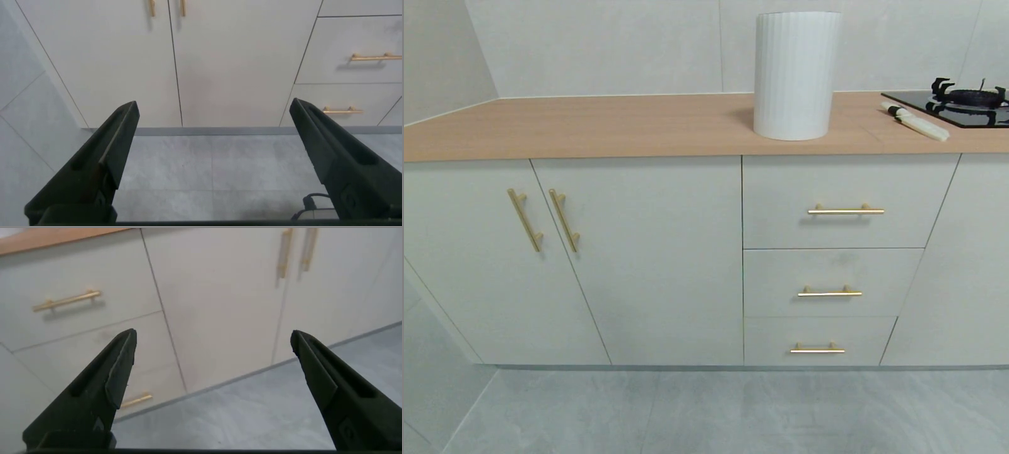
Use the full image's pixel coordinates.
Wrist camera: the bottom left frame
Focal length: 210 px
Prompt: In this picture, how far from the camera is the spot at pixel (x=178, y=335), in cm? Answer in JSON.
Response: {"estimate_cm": 71.5}

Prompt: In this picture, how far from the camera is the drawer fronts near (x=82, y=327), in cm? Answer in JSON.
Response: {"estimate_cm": 57.5}

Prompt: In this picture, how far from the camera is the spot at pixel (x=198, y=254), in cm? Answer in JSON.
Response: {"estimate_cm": 55.3}

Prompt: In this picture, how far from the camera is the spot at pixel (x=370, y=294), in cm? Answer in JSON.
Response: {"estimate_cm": 90.4}

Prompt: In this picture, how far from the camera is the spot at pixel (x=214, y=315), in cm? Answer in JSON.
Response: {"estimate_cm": 71.3}

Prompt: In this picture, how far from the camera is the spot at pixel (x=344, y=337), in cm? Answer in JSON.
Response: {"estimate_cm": 110.5}

